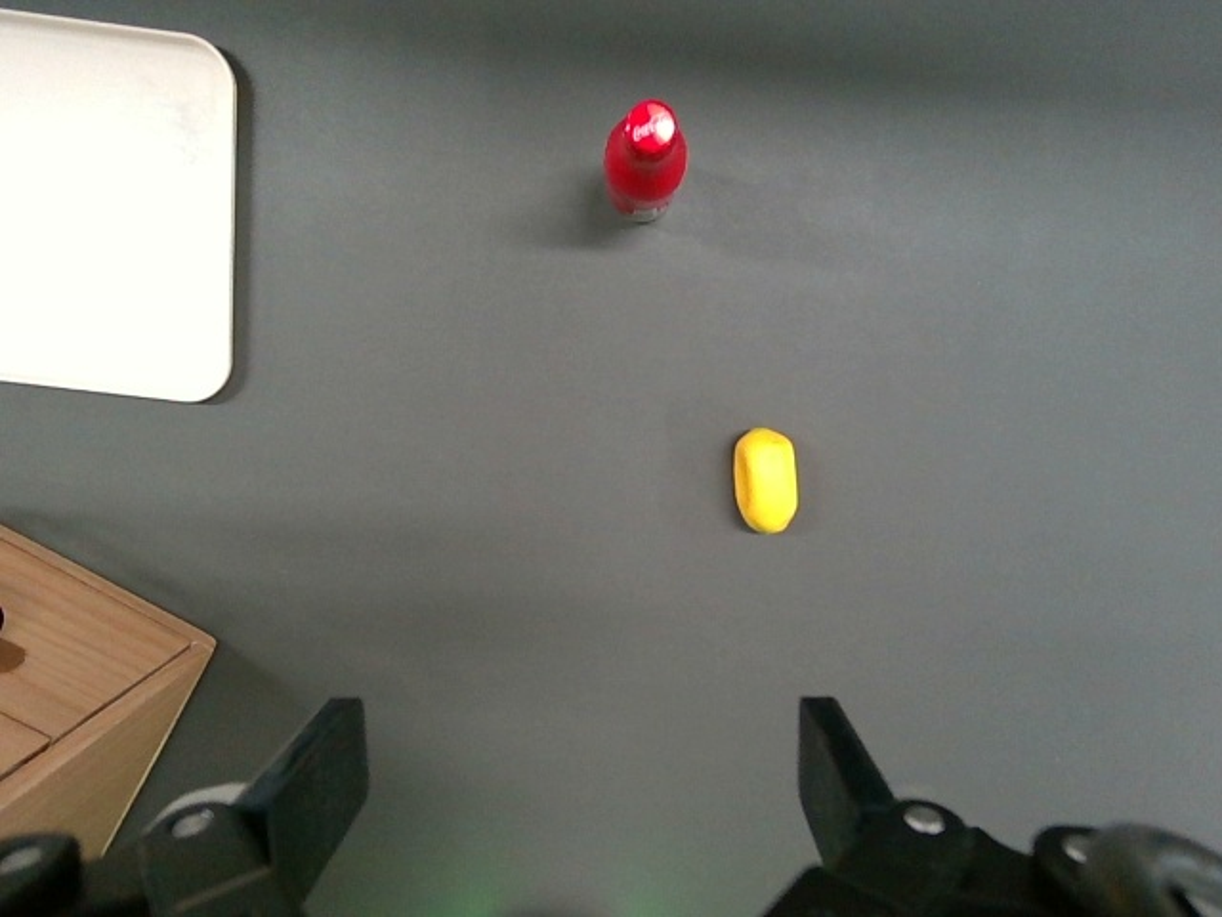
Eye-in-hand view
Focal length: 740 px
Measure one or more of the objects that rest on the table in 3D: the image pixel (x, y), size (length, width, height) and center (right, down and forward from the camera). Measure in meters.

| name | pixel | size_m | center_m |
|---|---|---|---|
| red bottle | [646, 153] | [0.044, 0.043, 0.187] | [0.019, -0.173, 0.466] |
| yellow block | [764, 465] | [0.077, 0.042, 0.043] | [0.119, 0.017, 0.574] |

